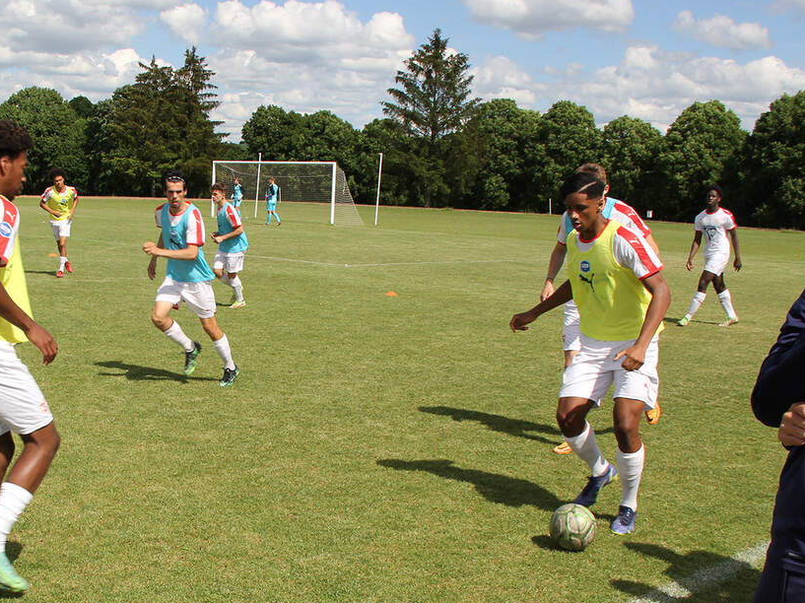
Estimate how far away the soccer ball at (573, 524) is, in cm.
535.9
